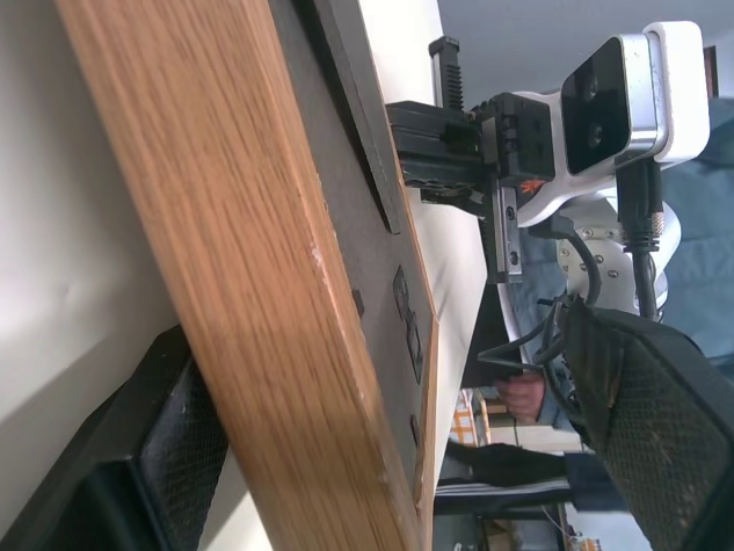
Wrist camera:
I want to know how far the spot at (647,106) is from the camera.
14.3 centimeters, roughly.
The spot at (630,459) — depth?
About 7.4 centimeters from the camera.
Looking at this photo, what's the depth of the spot at (149,220)?
6.1 centimeters, roughly.
Camera-to-spot at (349,139) range?
The depth is 11.4 centimeters.
Are the camera and the spot at (713,388) separated by more than 3 centimeters? True or false?
true
Check whether the distance from the camera to the spot at (401,340) is below 6 centimeters. True or false?
false
Are the camera and the spot at (40,394) separated by more than 4.3 centimeters? True or false?
true
